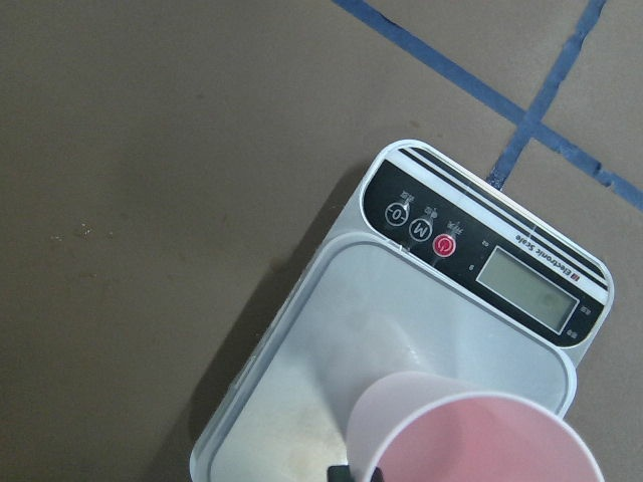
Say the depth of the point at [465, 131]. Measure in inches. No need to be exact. 10 in.
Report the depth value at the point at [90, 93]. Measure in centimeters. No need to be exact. 24 cm.
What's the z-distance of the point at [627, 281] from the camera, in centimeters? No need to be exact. 27 cm.
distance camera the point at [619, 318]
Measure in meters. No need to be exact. 0.27 m.
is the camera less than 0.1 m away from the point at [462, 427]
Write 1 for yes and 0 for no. 0
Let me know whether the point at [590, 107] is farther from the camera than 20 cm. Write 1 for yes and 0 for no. 1
